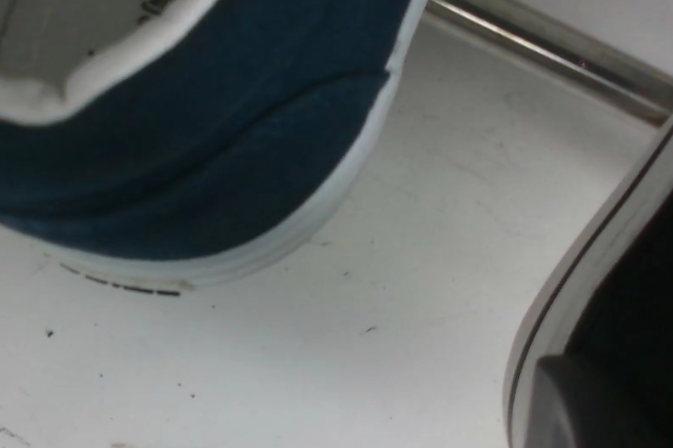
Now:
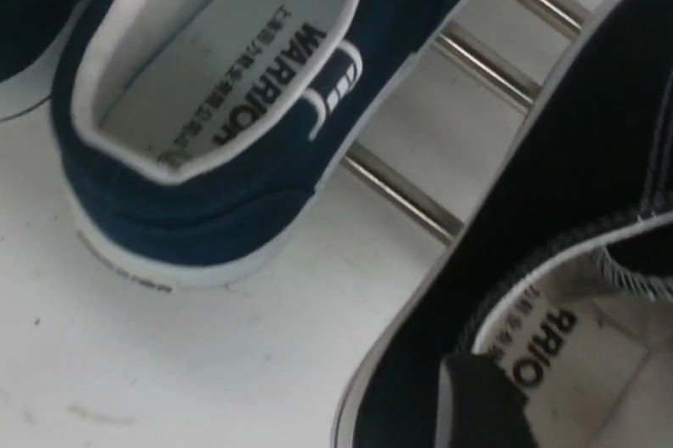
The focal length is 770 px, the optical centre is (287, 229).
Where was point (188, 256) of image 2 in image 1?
[173, 247]
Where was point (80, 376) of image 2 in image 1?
[119, 398]
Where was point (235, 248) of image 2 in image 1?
[257, 213]
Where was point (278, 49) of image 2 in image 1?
out of view
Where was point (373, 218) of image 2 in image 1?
[488, 101]
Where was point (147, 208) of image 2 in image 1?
[16, 187]
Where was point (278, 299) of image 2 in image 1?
[371, 245]
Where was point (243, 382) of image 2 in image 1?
[343, 369]
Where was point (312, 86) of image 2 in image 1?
out of view
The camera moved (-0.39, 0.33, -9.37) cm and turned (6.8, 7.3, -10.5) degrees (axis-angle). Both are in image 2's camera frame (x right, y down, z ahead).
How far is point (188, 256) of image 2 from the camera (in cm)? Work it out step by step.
Same point in image 1: (173, 247)
Lens distortion: small
With the camera's turn undone = (173, 247) rotated by (-6.8, -7.3, 10.5) degrees = (59, 309)
Parallax in x = 59 - 188 = -129 px
Pixels from centre = 59 - 287 = -228 px
Depth = (focal length × move right - pixels from centre × move ahead) / parallax = (770 × (-0.39) - (-228) × (-9.37)) / (-129) = (-300.3 - 2136.36) / (-129) = -2436.66 / (-129) = 18.9 cm
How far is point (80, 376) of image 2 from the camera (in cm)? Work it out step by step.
Same point in image 1: (119, 398)
Lens distortion: small
With the camera's turn undone = (119, 398) rotated by (-6.8, -7.3, 10.5) degrees = (-34, 460)
Parallax in x = -34 - 80 = -114 px
Pixels from centre = -34 - 287 = -321 px
Depth = (focal length × move right - pixels from centre × move ahead) / parallax = (770 × (-0.39) - (-321) × (-9.37)) / (-114) = (-300.3 - 3007.77) / (-114) = -3308.07 / (-114) = 29.0 cm
